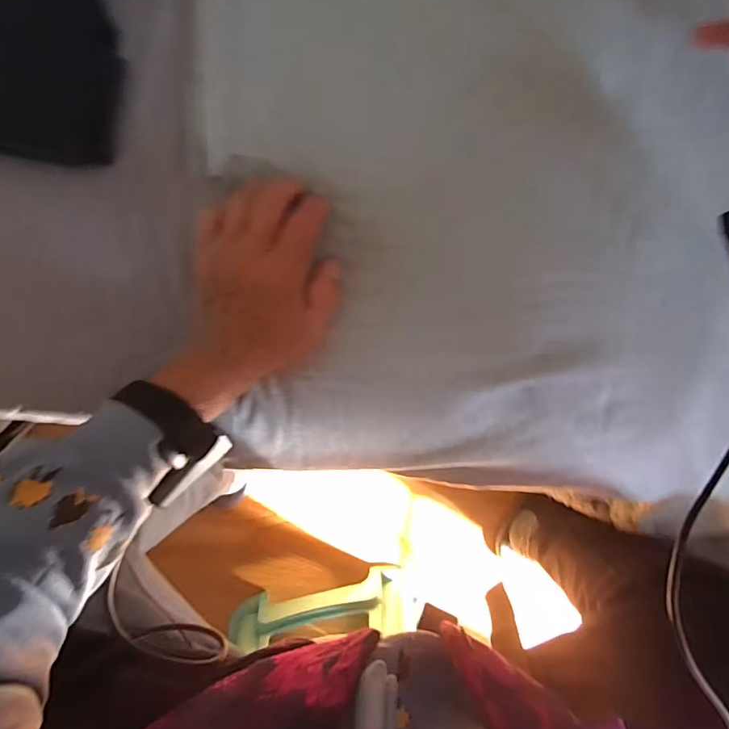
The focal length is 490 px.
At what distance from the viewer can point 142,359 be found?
37.9cm

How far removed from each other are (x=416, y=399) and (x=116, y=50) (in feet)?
1.063

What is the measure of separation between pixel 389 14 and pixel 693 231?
271mm

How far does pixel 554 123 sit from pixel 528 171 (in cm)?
3.8

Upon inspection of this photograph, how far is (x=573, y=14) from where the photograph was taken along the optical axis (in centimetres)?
33.8

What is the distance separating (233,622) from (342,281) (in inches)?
25.92

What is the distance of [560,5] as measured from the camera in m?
0.338

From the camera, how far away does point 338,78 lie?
35.9cm

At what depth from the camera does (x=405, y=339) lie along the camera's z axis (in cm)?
36.5

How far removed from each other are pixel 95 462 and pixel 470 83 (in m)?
0.353

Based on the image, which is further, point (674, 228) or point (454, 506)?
point (454, 506)

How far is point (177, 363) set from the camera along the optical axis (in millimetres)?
348

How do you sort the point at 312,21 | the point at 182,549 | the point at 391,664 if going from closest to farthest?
the point at 391,664
the point at 312,21
the point at 182,549

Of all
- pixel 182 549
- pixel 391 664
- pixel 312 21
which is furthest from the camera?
pixel 182 549

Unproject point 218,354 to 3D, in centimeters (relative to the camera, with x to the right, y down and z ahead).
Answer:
(-10.0, -0.7, 35.0)

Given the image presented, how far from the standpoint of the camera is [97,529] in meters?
0.284

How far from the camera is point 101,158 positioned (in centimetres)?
36.2

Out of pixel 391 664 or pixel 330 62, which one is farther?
pixel 330 62

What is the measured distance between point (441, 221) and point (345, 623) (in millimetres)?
569

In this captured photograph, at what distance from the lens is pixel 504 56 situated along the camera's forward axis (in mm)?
350

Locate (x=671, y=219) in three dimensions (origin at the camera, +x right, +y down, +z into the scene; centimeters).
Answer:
(23.1, -10.8, 35.8)

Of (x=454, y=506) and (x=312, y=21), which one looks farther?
(x=454, y=506)

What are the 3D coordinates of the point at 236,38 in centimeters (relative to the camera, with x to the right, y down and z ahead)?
(-8.4, -22.0, 34.4)
